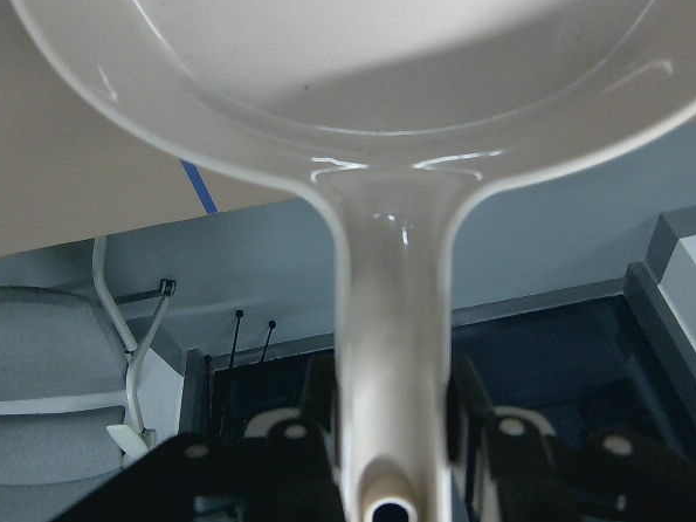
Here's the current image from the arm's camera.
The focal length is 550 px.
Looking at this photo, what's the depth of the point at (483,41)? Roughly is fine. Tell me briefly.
Approximately 0.19 m.
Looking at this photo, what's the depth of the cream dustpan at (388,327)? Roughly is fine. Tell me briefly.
Approximately 0.14 m.
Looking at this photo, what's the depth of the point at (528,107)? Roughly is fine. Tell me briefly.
Approximately 0.19 m.
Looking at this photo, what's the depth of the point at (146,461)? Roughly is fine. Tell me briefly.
Approximately 0.10 m.
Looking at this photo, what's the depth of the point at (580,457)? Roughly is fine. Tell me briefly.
Approximately 0.10 m.
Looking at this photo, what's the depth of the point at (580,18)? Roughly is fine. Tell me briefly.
Approximately 0.18 m.
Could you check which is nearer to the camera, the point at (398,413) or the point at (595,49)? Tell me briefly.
The point at (398,413), by the look of it.
